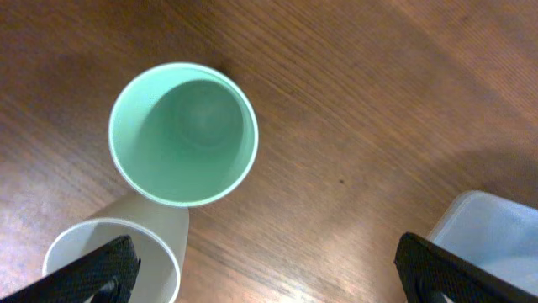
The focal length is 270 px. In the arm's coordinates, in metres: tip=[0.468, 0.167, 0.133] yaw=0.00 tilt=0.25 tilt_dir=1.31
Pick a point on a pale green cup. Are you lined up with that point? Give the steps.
Pale green cup: pixel (183, 125)
Spot straight below the gripper: (258, 155)
Error right in the image ≈ -0.062 m
Error up in the image ≈ 0.026 m
Image right, in the arm's axes = (cos(yaw), sin(yaw)) = (cos(0.00), sin(0.00)) = (1.000, 0.000)
Image up, in the arm's axes = (-sin(yaw), cos(yaw)) = (0.000, 1.000)
Move = error right × image right + error up × image up = -0.062 × (1.000, 0.000) + 0.026 × (0.000, 1.000) = (-0.062, 0.026) m
Goal = tip + move = (0.468, 0.167) + (-0.062, 0.026) = (0.406, 0.193) m
Length of the move = √((-0.062)² + 0.026²) = 0.067 m
Lined up (within 0.02 m)? 0.067 ≥ 0.02, so no
